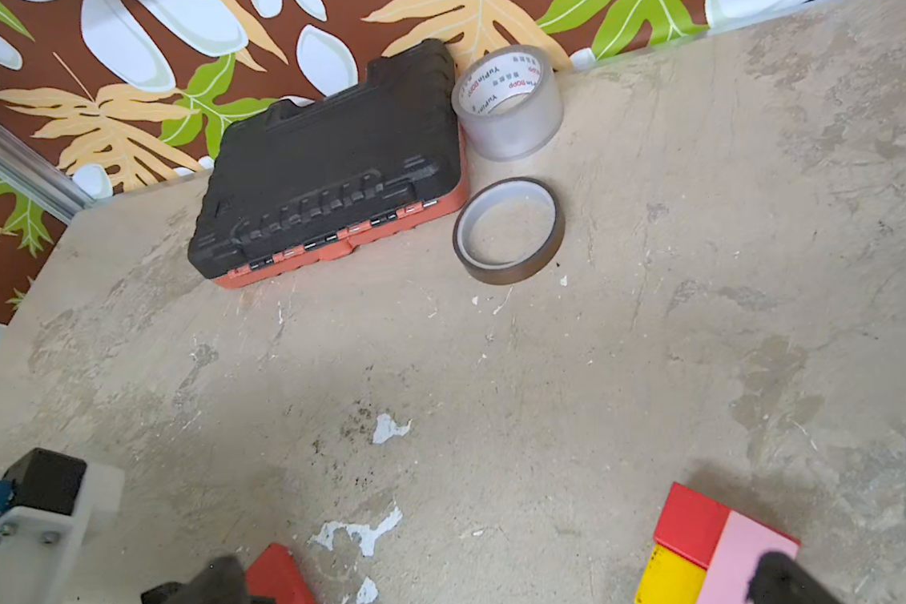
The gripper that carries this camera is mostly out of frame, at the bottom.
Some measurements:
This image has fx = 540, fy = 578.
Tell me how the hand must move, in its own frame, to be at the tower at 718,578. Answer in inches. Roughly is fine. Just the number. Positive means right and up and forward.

[4, -5, 4]

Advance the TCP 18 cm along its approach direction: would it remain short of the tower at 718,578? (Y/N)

N.

